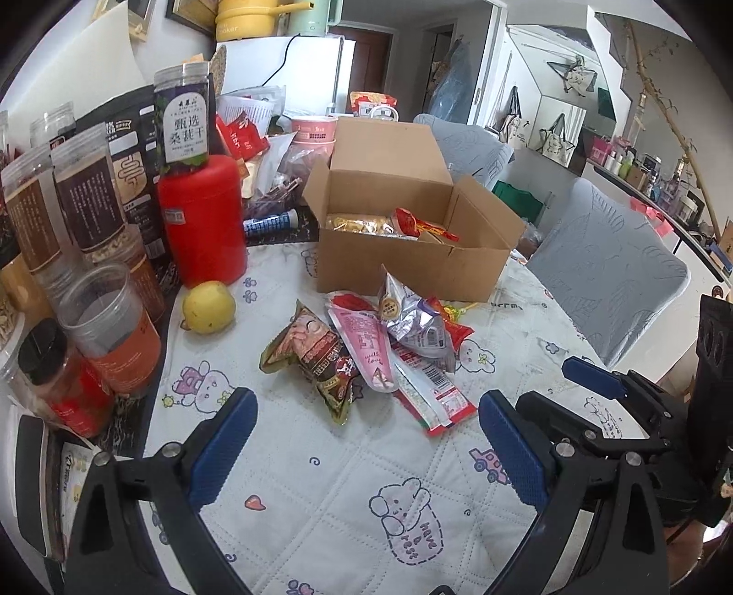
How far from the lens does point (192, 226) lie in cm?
24.7

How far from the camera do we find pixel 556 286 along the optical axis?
0.631 m

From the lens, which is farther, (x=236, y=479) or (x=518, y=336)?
(x=518, y=336)

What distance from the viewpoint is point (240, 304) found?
0.304m

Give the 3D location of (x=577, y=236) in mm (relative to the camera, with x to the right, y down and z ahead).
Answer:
(579, -200, 587)

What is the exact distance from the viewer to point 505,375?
277 millimetres

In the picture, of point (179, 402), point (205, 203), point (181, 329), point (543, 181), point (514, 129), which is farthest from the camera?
point (543, 181)

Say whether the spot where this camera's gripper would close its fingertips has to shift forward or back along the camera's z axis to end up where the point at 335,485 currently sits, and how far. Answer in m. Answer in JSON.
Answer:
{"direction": "forward", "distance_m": 0.052}

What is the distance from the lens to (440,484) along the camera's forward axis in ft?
0.629

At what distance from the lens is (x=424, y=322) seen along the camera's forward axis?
0.260 metres

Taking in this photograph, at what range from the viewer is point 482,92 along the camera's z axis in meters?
1.388

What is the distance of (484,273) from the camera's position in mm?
325

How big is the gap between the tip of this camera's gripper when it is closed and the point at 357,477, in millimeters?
112

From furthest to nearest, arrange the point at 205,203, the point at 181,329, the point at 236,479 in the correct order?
1. the point at 181,329
2. the point at 205,203
3. the point at 236,479

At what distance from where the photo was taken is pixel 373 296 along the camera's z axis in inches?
13.44

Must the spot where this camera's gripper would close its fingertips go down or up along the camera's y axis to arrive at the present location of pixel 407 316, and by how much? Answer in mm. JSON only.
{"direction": "up", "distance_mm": 29}

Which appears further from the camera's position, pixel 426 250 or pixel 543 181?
pixel 543 181

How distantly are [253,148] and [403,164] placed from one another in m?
0.282

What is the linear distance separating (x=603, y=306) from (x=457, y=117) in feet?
6.017

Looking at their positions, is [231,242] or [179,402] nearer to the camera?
[179,402]

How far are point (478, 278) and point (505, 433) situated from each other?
0.278 meters

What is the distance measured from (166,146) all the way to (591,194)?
904mm

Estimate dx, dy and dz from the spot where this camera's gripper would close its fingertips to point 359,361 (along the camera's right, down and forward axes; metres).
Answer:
(-0.004, 0.009, 0.105)

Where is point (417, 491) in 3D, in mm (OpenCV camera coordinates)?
(41, 143, 186)

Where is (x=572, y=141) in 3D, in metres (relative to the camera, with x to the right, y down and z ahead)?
(1.886, -1.529, 1.681)

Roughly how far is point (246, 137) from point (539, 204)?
225.5cm

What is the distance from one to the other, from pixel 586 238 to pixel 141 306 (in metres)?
0.895
